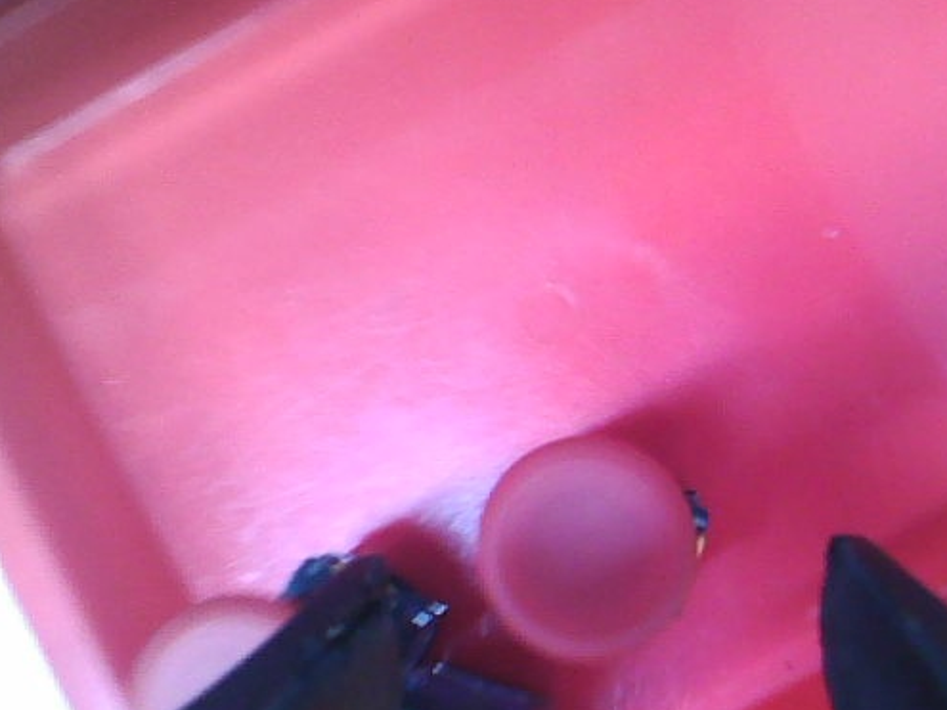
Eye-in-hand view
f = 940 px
Determine if the red plastic tray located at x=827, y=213 is positioned left of the end effector. True or false? -> false
Forward gap along the gripper's pointing direction between gripper tips and the red plastic tray? -> about 14.1 cm
gripper cam: up or down to line up with the red plastic tray? -> up
